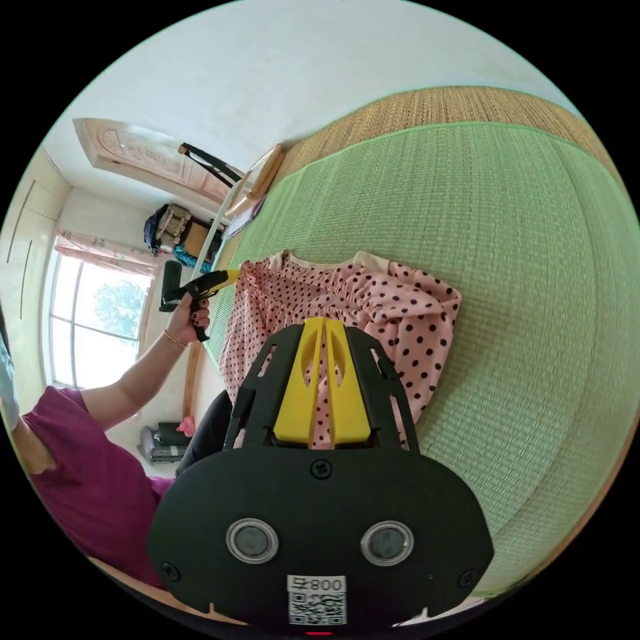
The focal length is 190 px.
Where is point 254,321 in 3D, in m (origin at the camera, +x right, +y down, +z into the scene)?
(-0.171, -0.013, 0.445)

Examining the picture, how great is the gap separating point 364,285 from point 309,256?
19.4 centimetres

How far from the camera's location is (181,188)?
4.452ft

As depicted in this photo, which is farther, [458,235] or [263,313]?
[263,313]

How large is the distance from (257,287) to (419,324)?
1.290 ft

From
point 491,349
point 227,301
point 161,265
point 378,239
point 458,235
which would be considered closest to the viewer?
point 491,349

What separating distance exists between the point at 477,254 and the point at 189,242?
2821 mm

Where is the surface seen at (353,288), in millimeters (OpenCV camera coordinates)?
(42, -52, 252)

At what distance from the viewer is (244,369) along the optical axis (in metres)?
0.43

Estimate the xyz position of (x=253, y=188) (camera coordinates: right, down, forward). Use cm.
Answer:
(-30.7, -60.8, 66.3)

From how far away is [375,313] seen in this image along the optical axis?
218 millimetres

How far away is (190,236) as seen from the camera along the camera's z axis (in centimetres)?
192.5

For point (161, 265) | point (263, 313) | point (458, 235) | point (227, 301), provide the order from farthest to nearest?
point (161, 265), point (227, 301), point (263, 313), point (458, 235)

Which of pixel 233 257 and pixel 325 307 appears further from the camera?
pixel 233 257

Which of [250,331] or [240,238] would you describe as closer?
[250,331]

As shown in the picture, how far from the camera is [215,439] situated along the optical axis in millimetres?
432

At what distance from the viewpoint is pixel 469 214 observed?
0.18 meters

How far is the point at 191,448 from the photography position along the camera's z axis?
16.73 inches

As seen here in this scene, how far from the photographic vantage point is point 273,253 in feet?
1.66

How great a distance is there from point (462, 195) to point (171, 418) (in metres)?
4.69

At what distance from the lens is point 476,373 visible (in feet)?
0.50

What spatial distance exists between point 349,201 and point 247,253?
1.538 ft

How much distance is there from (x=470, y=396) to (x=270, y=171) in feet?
3.40
